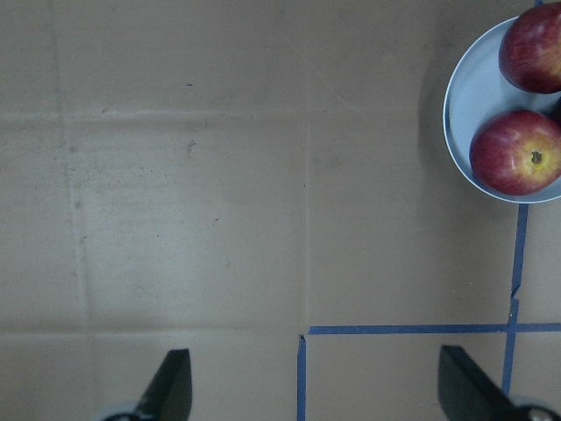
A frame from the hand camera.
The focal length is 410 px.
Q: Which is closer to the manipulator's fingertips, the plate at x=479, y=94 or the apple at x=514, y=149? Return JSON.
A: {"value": "apple"}
